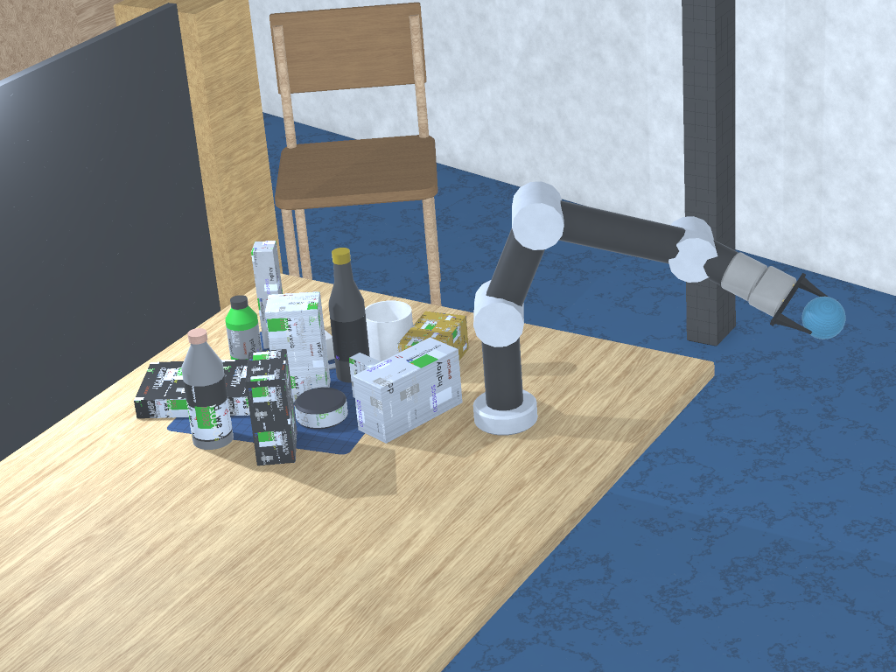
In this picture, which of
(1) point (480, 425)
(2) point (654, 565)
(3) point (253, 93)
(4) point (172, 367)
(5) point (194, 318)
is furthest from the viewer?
(3) point (253, 93)

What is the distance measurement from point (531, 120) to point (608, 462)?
3219 mm

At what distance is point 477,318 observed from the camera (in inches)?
111.97

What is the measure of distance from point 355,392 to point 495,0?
123.14 inches

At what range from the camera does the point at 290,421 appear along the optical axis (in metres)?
2.869

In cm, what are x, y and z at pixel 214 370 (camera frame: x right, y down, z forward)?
(-36.7, 5.4, 290.5)

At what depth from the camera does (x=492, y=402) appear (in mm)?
2934

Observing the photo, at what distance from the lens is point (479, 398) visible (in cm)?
297.4

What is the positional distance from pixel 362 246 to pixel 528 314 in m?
0.737

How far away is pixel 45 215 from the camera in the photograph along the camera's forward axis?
3197 millimetres

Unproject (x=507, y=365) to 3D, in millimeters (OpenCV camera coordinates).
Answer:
(94, 46, 2897)

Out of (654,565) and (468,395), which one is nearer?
(468,395)

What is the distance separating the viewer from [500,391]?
9.570 feet

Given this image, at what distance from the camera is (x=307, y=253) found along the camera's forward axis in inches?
213.87

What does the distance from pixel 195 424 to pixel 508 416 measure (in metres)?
0.500

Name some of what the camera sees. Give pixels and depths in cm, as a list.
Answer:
- box (299, 338): 302.4 cm
- bottle (346, 315): 306.7 cm

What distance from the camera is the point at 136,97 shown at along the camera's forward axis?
334.7cm

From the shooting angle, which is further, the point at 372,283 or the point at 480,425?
the point at 372,283
